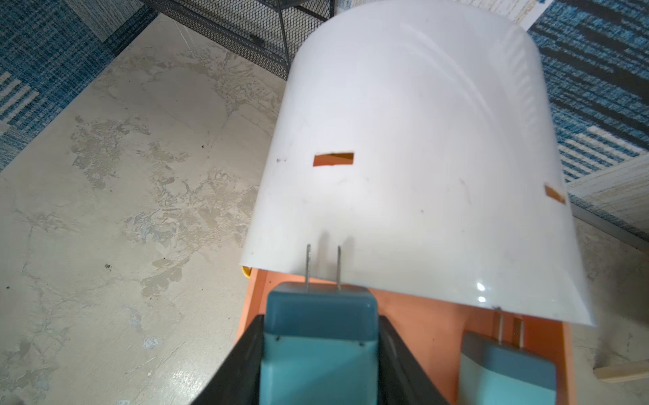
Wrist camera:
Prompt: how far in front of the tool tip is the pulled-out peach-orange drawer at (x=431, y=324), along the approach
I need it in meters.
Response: Looks like 0.045 meters.

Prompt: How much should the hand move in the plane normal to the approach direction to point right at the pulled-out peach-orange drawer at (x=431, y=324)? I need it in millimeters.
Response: It's 76 millimeters right and 55 millimeters down in the gripper's frame.

